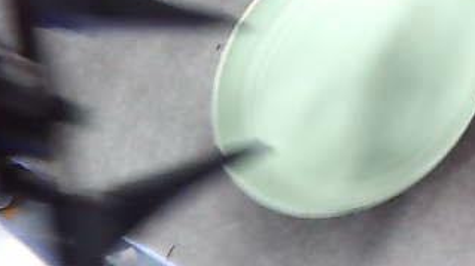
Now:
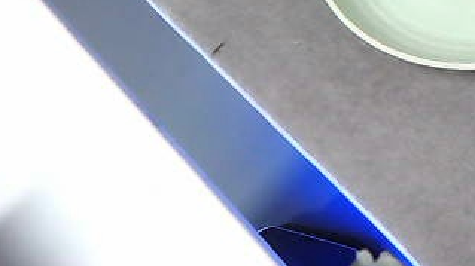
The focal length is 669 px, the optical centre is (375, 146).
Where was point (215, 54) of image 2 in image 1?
[169, 256]
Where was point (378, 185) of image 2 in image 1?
out of view
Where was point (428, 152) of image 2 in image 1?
out of view
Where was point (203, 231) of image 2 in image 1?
out of view
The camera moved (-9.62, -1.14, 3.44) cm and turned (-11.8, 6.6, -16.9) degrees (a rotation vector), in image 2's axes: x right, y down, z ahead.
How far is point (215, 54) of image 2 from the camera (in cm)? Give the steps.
Same point in image 1: (169, 256)
Lens distortion: small
Without the rotation = (169, 256) rotated by (11.8, -6.6, 16.9) degrees = (79, 42)
Parallax in x = 79 - 215 = -136 px
Pixels from centre = 79 - 375 = -296 px
Depth = (focal length * move right - pixels from centre * move ahead) / parallax = (669 * (-9.62) - (-296) * 3.44) / (-136) = (-6435.78 - (-1018.24)) / (-136) = -5417.54 / (-136) = 39.8 cm
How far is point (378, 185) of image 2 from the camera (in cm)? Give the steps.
Same point in image 1: out of view, so can't triangulate
Estimated depth ~ 35.6 cm
